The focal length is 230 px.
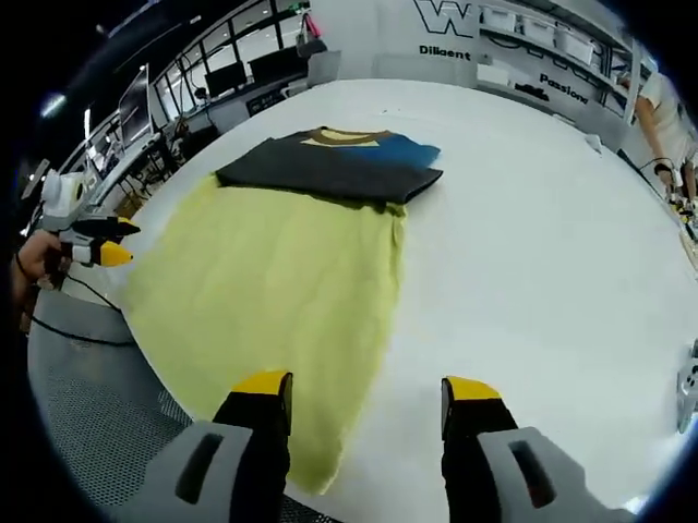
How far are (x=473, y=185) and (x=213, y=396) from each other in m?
0.326

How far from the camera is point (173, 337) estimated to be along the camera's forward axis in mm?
155

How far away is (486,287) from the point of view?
0.159m

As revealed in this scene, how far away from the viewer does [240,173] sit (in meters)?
0.277

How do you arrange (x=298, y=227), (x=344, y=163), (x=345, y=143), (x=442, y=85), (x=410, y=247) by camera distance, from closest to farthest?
(x=410, y=247)
(x=298, y=227)
(x=344, y=163)
(x=345, y=143)
(x=442, y=85)

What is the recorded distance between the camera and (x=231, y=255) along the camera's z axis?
20.1 centimetres

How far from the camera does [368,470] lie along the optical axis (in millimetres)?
98

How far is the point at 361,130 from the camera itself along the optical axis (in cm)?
35.0

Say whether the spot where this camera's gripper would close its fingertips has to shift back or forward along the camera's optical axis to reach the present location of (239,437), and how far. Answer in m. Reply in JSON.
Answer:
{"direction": "back", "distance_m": 0.077}

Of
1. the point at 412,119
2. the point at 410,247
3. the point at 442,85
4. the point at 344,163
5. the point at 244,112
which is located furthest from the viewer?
the point at 244,112

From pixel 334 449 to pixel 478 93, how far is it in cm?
105.4

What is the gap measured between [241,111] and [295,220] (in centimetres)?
215.1

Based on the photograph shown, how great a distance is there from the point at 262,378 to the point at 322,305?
77 millimetres

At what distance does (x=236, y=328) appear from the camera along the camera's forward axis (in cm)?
15.7

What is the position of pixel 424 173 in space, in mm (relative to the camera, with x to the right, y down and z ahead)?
(67, -107, 226)

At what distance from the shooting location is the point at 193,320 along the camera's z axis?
0.163 m

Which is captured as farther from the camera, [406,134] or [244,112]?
[244,112]

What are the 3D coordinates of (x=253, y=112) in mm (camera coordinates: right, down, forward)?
(-992, -1461, 1545)

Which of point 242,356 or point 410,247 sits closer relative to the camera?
point 242,356

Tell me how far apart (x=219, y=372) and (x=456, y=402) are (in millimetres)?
159

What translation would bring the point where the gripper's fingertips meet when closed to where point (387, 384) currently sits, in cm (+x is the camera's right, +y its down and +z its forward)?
(0.4, 1.3, 0.1)

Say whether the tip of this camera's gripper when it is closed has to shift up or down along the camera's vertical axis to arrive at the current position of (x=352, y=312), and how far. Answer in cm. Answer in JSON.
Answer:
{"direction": "up", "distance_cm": 2.9}

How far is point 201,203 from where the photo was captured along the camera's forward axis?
0.272 meters

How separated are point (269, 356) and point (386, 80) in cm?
109.7

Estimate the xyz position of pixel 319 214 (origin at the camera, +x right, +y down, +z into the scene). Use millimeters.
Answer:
(-43, -58, 219)

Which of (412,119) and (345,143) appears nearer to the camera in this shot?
(345,143)

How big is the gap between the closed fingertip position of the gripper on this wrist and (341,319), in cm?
4.3
